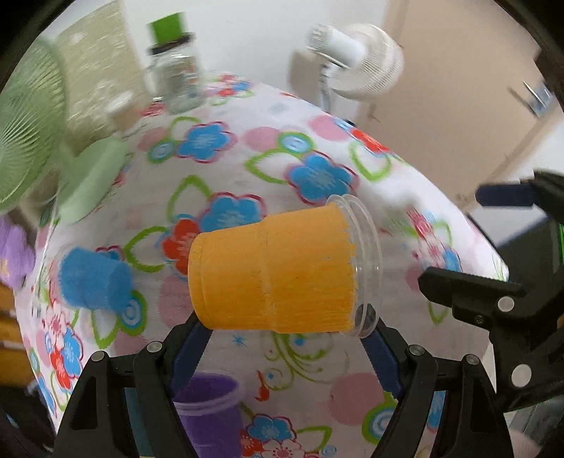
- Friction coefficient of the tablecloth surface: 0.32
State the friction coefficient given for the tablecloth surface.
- 0.32
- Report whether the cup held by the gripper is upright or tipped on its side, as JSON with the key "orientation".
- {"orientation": "tipped on its side"}
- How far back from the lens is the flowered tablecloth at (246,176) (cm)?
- roughly 24.5 cm
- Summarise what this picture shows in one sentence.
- A black gripper holds an orange cup above a table with a floral tablecloth, with other cups, a jar and fans around it.
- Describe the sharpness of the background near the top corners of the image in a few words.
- Blurry, with streaked distortion
